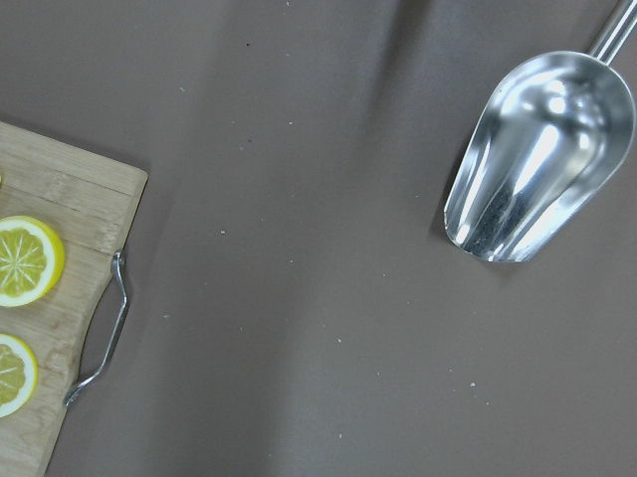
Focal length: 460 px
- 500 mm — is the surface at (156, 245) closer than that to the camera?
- Yep.
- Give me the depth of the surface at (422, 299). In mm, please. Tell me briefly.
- 343 mm or so.
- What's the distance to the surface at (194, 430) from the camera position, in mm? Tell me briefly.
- Somewhere near 339 mm.
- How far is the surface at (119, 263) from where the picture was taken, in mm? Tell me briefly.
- Close to 334 mm.
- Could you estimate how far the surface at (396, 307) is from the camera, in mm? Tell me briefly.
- Its depth is about 342 mm.
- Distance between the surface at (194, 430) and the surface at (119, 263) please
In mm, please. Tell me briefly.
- approx 134 mm
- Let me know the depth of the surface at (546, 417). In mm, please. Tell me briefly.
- Close to 339 mm.
